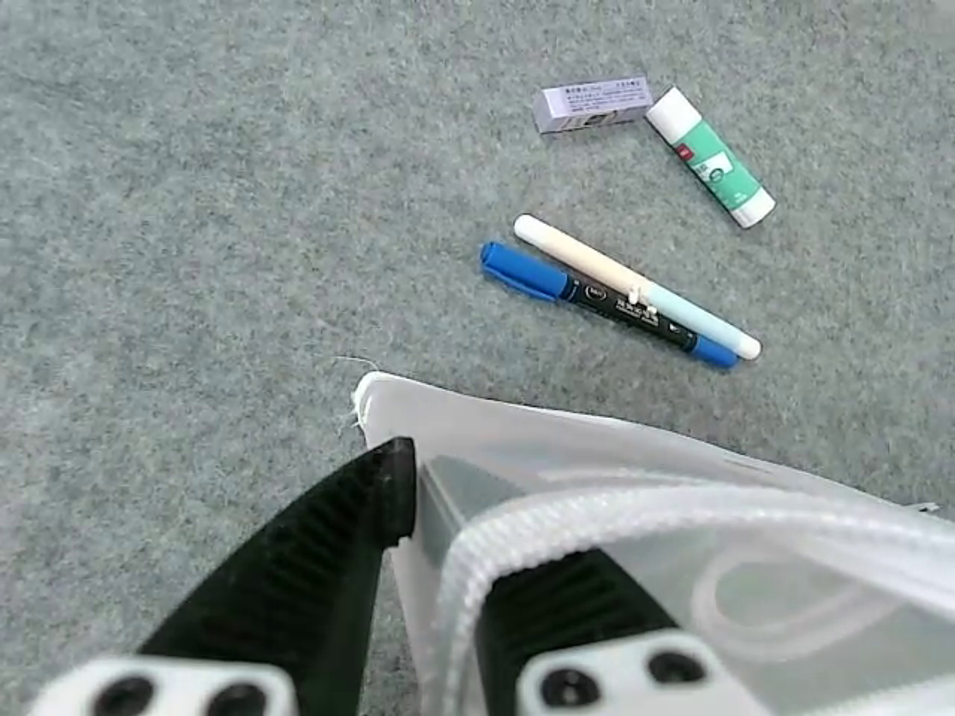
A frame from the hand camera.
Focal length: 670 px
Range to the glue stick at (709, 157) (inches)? 12.4 in
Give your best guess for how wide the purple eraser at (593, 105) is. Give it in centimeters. 1.9 cm
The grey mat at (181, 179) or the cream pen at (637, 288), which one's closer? The grey mat
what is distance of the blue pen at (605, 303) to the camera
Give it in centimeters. 29.7 cm
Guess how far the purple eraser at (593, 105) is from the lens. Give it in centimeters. 30.3 cm
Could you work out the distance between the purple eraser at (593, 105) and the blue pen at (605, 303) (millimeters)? 89 mm
